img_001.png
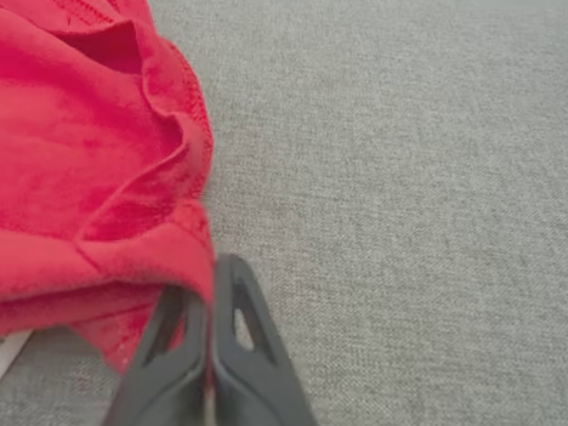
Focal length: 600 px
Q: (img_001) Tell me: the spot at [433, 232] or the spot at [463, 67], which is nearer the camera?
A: spot at [433, 232]
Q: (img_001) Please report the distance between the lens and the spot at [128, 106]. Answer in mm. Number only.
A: 162
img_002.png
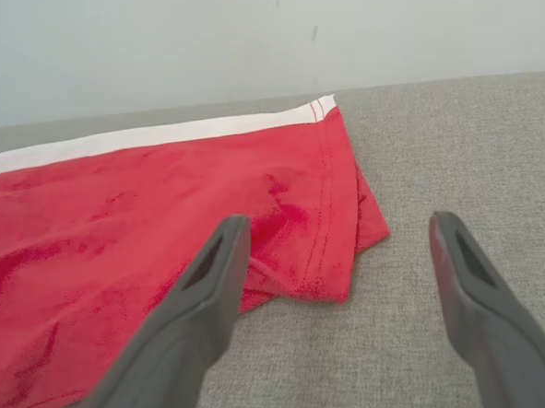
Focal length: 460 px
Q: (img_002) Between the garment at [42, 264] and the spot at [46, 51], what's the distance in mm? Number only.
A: 470
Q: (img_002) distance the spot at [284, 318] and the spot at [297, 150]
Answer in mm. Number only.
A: 107
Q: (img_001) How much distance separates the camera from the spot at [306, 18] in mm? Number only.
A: 281
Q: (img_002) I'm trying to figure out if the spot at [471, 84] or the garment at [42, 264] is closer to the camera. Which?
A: garment at [42, 264]
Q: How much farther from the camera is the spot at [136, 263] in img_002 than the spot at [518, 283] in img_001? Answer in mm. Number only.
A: 27
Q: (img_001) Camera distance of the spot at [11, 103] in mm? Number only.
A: 160
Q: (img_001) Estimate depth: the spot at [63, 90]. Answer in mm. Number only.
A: 165
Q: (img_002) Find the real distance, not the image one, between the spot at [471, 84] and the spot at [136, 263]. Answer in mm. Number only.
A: 262
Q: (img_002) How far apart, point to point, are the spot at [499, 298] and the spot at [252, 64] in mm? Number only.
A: 498
